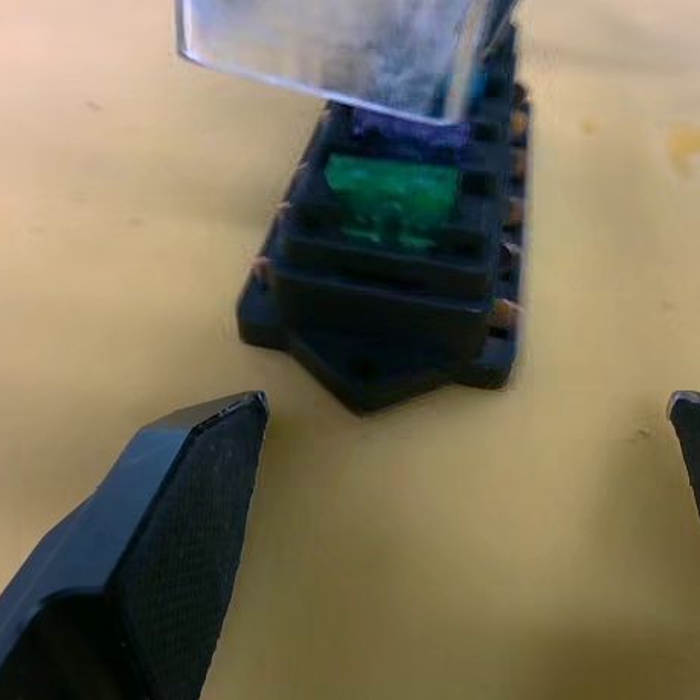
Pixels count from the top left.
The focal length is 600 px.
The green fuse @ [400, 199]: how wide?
1.9 centimeters
